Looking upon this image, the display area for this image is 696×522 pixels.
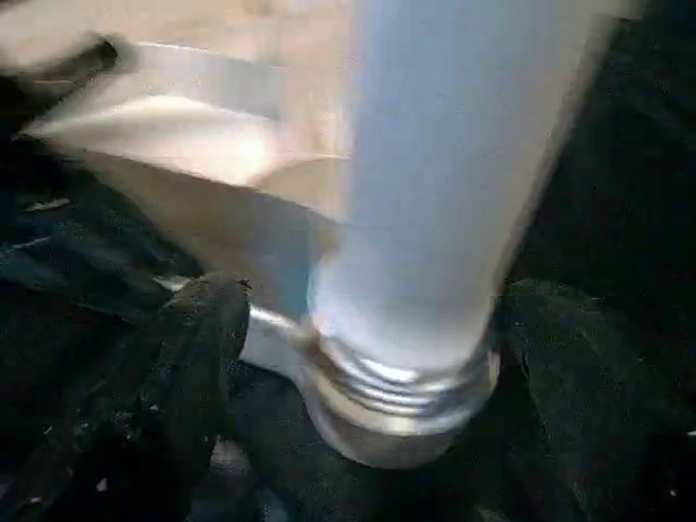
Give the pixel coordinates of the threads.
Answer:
(404,382)

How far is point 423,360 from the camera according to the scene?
0.10 meters

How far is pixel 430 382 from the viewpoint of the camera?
0.10m

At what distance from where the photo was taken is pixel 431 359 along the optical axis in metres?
0.10
